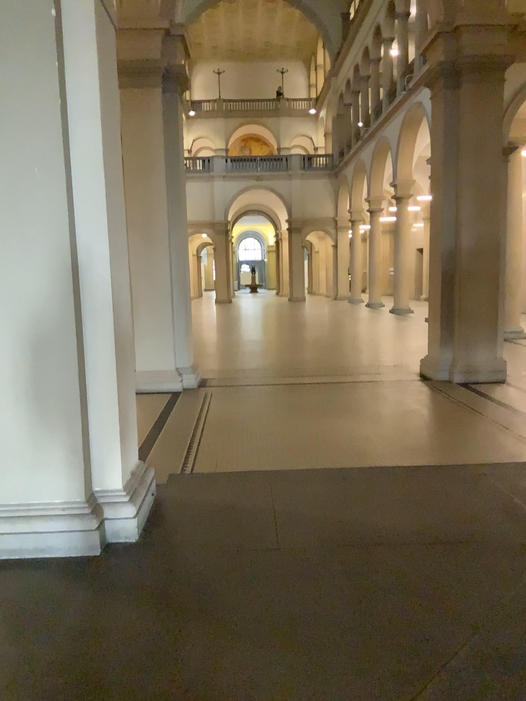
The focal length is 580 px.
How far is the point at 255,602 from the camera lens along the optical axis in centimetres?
271

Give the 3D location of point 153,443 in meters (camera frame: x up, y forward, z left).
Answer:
(-0.85, 4.88, 0.91)

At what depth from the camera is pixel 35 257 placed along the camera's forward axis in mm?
3150

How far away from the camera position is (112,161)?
3.30 meters

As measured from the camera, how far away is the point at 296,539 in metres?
3.35

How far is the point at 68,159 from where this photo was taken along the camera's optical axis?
3105mm

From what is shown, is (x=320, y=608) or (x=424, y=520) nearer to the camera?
(x=320, y=608)

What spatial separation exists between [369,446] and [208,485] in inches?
58.9

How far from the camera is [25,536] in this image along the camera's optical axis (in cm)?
326

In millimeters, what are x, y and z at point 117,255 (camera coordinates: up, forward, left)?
(510, 3357, 833)

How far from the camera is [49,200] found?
3.11 metres

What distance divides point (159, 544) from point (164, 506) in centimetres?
57

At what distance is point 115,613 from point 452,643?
58.2 inches

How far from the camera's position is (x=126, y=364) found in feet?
11.6

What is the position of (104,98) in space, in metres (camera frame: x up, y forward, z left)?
(1.36, 3.22, 0.88)

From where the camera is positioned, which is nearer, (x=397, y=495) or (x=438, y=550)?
(x=438, y=550)

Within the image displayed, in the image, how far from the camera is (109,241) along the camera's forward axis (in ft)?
10.8

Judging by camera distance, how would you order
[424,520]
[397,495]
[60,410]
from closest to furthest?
[60,410] < [424,520] < [397,495]

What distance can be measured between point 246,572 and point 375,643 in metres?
0.80

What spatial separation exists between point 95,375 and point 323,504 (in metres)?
1.71

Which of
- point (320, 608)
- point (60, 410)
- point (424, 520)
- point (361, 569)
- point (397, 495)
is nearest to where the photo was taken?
point (320, 608)

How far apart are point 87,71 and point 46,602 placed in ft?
8.97
